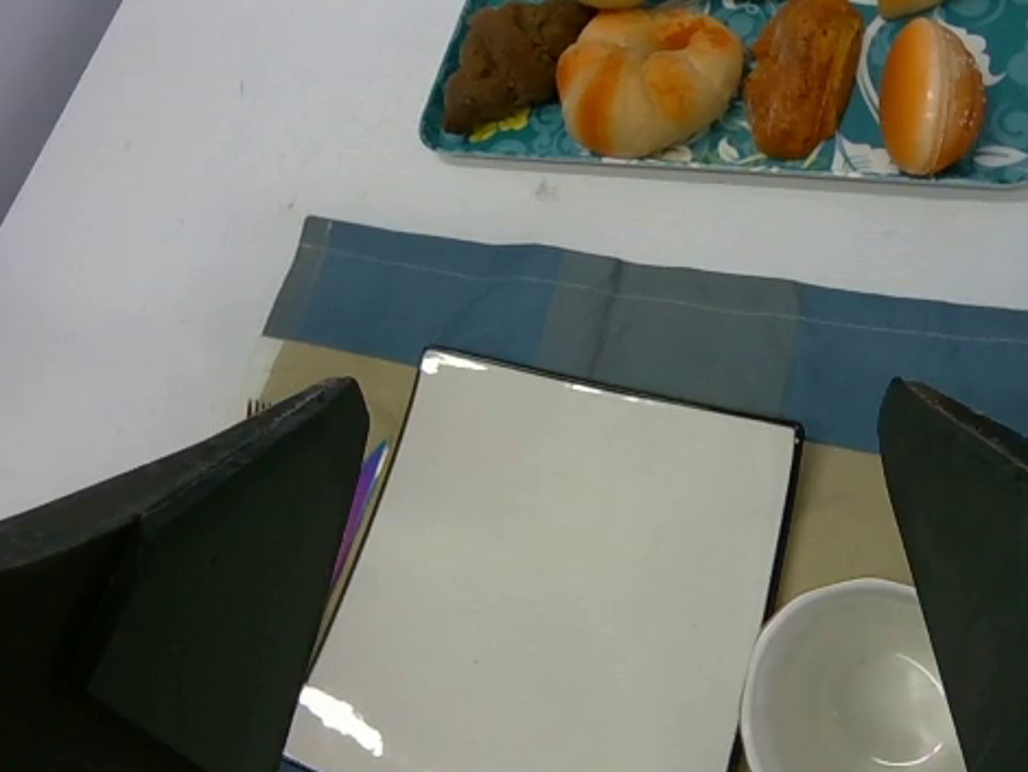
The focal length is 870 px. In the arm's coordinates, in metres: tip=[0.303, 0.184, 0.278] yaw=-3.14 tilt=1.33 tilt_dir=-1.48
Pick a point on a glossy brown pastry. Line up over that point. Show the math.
Glossy brown pastry: pixel (801, 82)
Where the gripper would land: (817, 581)
Offset right in the picture ≈ 0.018 m
Offset up in the picture ≈ 0.251 m
Picture right, in the arm's axes = (cos(yaw), sin(yaw)) = (cos(-3.14), sin(-3.14)) = (-1.000, -0.002)
Picture up, in the arm's axes = (-sin(yaw), cos(yaw)) = (0.002, -1.000)
Move = offset right × picture right + offset up × picture up = 0.018 × (-1.000, -0.002) + 0.251 × (0.002, -1.000) = (-0.017, -0.251) m
Goal = tip + move = (0.303, 0.184) + (-0.017, -0.251) = (0.286, -0.067) m
Distance to move = √((-0.017)² + (-0.251)²) = 0.252 m
Lined up to begin with (within 0.02 m)? 0.252 ≥ 0.02, so no
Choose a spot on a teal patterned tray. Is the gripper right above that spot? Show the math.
Teal patterned tray: pixel (1013, 18)
Where the gripper would land: (817, 581)
Offset right in the picture ≈ 0.133 m
Offset up in the picture ≈ 0.286 m
Picture right, in the arm's axes = (cos(yaw), sin(yaw)) = (cos(-3.14), sin(-3.14)) = (-1.000, -0.002)
Picture up, in the arm's axes = (-sin(yaw), cos(yaw)) = (0.002, -1.000)
Move = offset right × picture right + offset up × picture up = 0.133 × (-1.000, -0.002) + 0.286 × (0.002, -1.000) = (-0.132, -0.286) m
Goal = tip + move = (0.303, 0.184) + (-0.132, -0.286) = (0.171, -0.102) m
Distance to move = √((-0.132)² + (-0.286)²) = 0.315 m
Lined up (within 0.02 m)? 0.315 ≥ 0.02, so no
